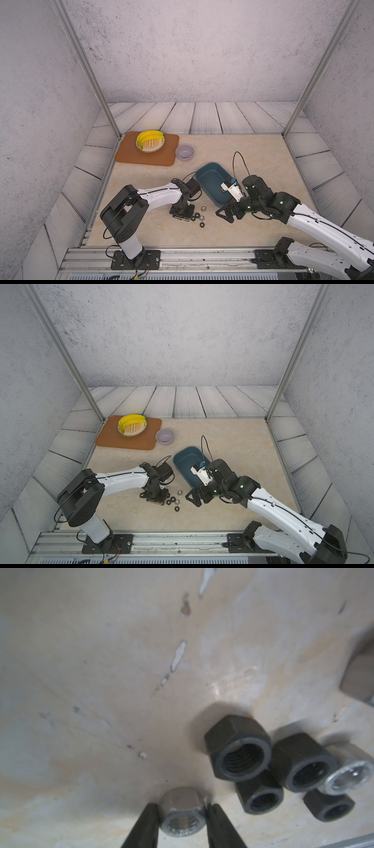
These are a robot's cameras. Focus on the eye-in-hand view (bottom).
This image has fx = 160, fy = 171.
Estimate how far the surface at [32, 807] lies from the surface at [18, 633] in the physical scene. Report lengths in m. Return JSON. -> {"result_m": 0.081}
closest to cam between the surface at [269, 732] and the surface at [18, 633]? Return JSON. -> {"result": "surface at [18, 633]"}
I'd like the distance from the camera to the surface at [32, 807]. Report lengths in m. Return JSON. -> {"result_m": 0.076}
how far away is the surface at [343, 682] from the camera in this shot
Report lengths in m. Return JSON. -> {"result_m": 0.069}
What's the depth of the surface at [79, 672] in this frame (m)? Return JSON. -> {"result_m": 0.052}
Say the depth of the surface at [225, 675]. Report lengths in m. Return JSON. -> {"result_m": 0.060}
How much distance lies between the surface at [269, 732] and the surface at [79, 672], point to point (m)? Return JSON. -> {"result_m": 0.079}
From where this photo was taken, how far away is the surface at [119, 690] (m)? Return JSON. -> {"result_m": 0.056}
